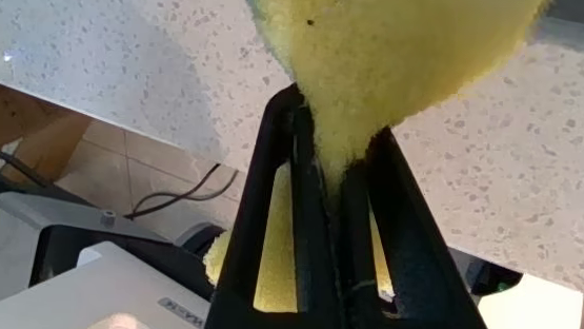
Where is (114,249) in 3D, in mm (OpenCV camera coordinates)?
(-126, 59, 476)

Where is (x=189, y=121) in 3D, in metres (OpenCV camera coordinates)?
(-0.052, -0.022, 0.343)

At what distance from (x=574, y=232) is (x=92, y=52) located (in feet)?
0.820

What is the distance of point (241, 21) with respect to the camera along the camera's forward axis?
0.299 metres

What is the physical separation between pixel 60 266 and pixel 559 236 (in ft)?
1.151

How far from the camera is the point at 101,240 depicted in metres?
0.489

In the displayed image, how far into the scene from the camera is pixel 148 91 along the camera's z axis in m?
0.349

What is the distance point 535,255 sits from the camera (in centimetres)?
27.6

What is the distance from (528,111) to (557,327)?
0.844 metres

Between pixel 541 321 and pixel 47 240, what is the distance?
2.534ft

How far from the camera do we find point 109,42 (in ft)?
1.144

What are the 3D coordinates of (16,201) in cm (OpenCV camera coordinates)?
(-20.4, 2.7, 49.3)

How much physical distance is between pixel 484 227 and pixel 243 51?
128mm

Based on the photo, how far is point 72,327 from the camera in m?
0.383

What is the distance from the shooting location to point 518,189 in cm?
26.7

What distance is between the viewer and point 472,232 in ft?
0.941

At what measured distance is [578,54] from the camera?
0.234 m
